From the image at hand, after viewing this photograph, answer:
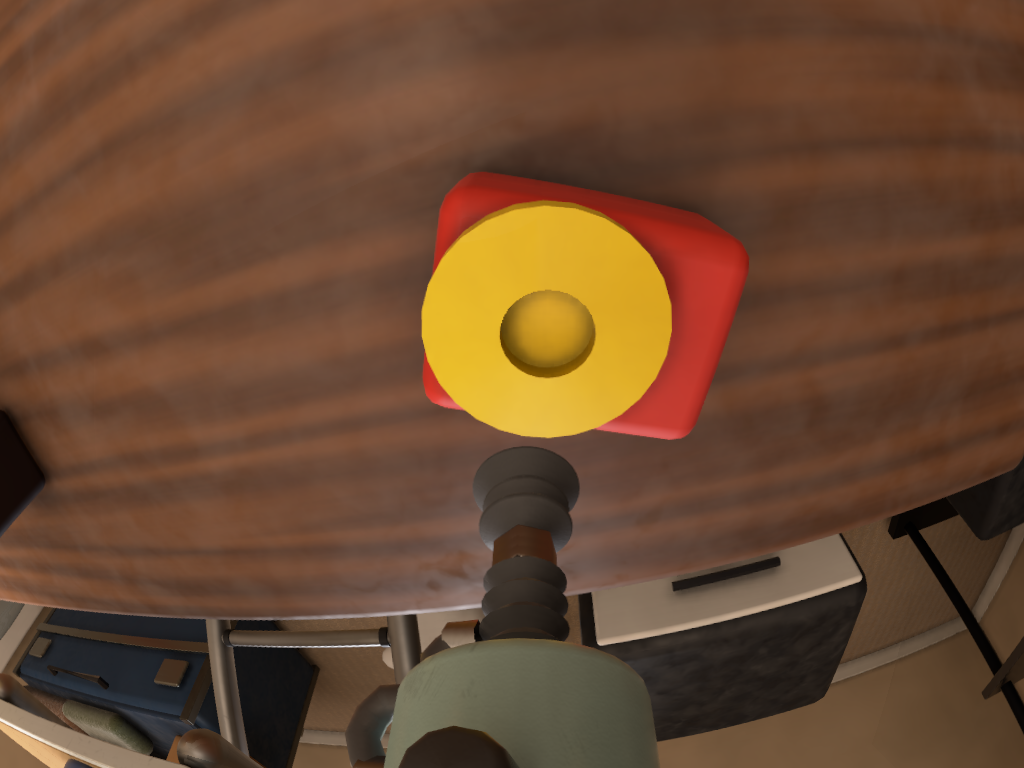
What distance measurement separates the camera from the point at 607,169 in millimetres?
245

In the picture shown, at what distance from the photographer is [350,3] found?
0.205 m

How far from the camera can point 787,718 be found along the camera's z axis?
5.704 feet

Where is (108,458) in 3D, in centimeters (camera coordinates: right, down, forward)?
(-33.2, 6.1, 34.8)

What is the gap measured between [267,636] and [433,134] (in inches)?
37.30

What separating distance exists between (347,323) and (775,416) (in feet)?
0.876

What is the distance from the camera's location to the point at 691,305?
0.205m

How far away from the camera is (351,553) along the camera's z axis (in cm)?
37.9

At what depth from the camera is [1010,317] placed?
0.267 meters

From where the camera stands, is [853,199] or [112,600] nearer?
[853,199]

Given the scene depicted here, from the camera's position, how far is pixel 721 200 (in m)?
0.249

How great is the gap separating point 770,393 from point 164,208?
1.253 ft

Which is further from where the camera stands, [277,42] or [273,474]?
[273,474]

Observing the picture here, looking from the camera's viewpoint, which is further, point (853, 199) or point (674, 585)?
point (674, 585)

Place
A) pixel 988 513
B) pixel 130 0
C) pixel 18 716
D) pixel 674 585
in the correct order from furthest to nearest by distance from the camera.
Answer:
pixel 988 513, pixel 674 585, pixel 18 716, pixel 130 0

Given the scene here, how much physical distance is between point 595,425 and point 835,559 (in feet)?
2.463

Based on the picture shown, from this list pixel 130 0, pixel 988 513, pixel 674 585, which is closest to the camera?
pixel 130 0

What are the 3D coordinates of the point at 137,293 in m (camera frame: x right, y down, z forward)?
(-0.240, -0.058, 0.280)

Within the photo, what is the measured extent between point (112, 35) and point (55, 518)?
0.460 meters

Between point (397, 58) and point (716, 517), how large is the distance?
1.144 feet

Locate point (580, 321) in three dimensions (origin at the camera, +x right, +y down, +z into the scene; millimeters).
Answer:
(26, -24, 204)

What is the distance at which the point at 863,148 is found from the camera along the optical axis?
22.8cm

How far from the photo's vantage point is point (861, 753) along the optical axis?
1461 mm
